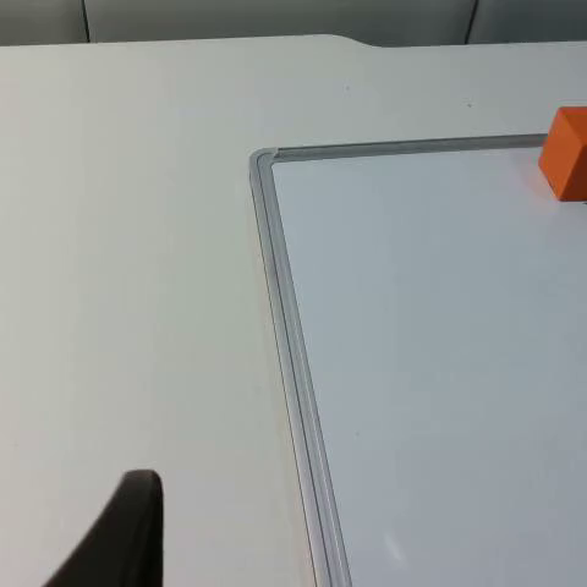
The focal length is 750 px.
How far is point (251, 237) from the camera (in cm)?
54.6
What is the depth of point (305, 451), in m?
0.427
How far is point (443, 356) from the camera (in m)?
0.470
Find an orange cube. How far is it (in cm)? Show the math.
Position in the image: (564, 158)
Opposite edges: (563, 108), (563, 199)
Size in pixels = 199 − 108 = 91 px
Actual size ≈ 6.6 cm
Depth = focal length × actual size / size in pixels = 750 × 6.6 / 91 = 54.4 cm
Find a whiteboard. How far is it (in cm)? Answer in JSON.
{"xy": [428, 265], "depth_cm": 52.3}
